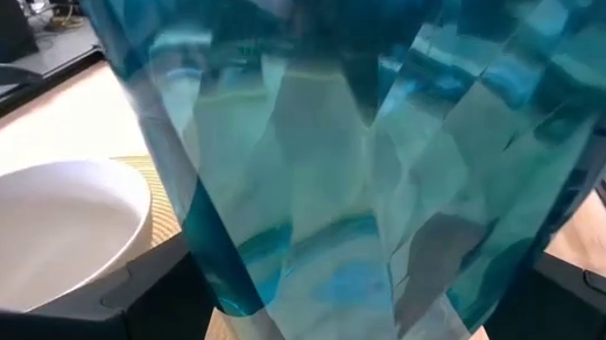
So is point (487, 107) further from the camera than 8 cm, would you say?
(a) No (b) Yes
(a)
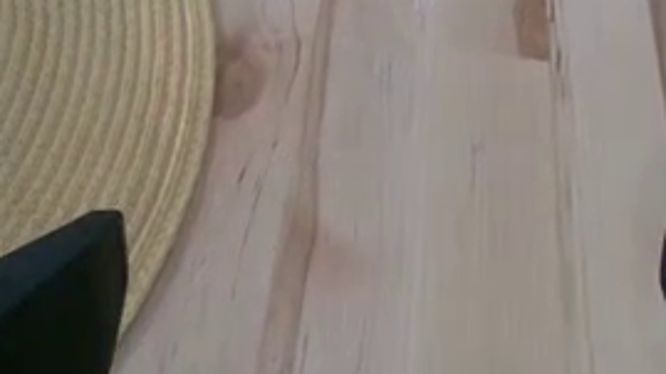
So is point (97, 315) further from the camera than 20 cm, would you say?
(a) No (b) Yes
(a)
